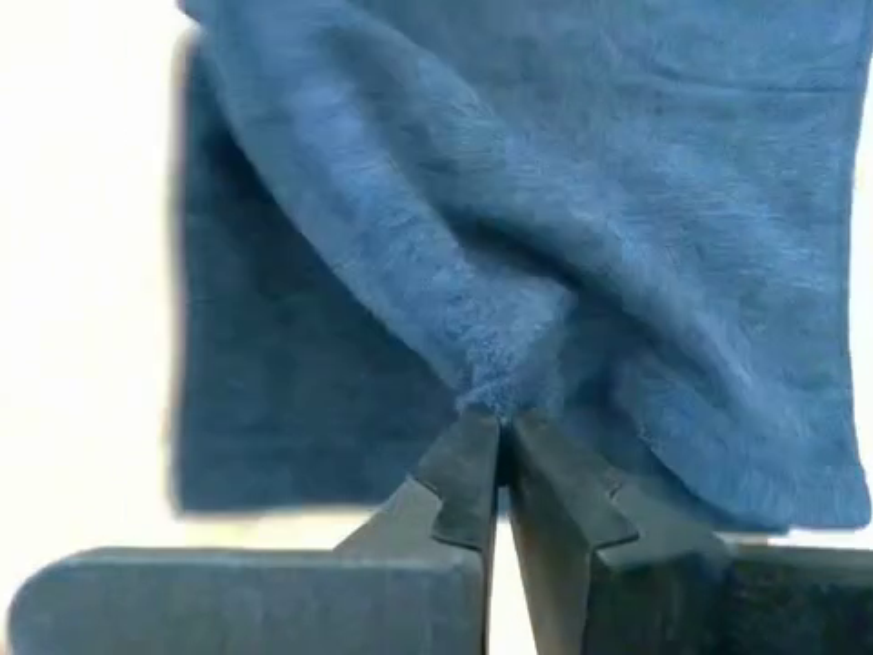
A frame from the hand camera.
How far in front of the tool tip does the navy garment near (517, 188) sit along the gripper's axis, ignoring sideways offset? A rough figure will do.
The navy garment near (517, 188): 0.05 m.

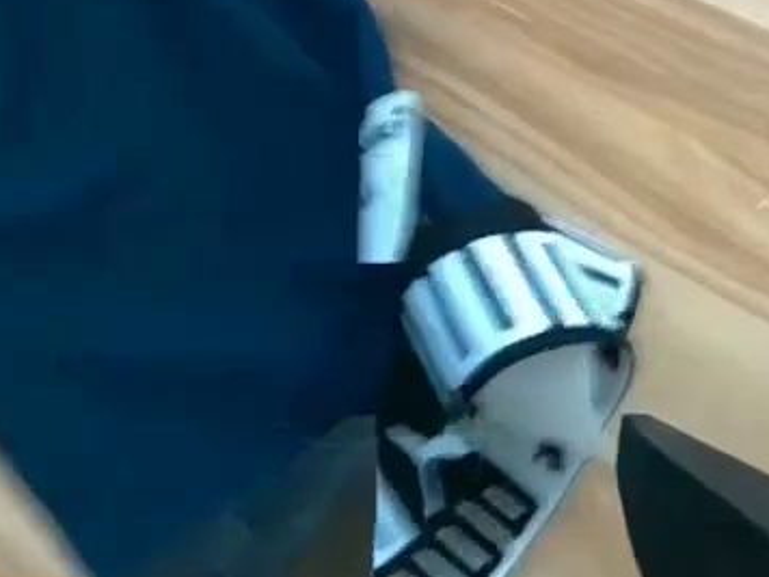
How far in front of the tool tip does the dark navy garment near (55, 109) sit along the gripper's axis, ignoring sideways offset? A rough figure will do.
The dark navy garment near (55, 109): 0.16 m.

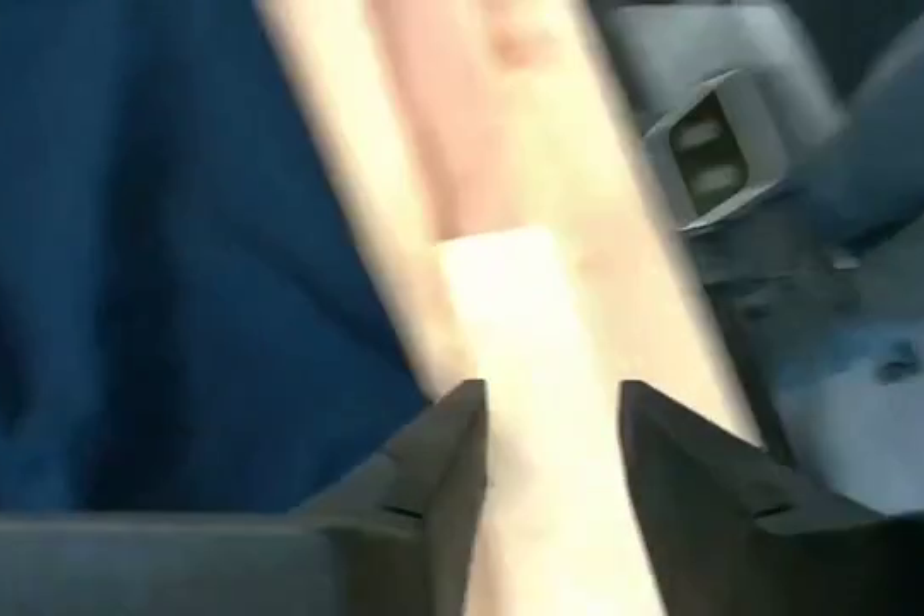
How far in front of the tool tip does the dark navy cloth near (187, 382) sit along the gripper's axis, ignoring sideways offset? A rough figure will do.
The dark navy cloth near (187, 382): 0.04 m.

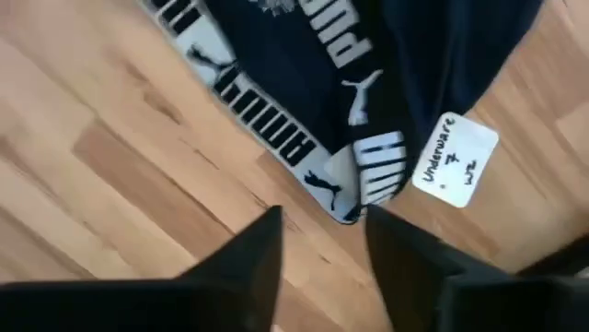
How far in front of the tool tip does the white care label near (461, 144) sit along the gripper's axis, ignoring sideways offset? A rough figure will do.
The white care label near (461, 144): 0.08 m.

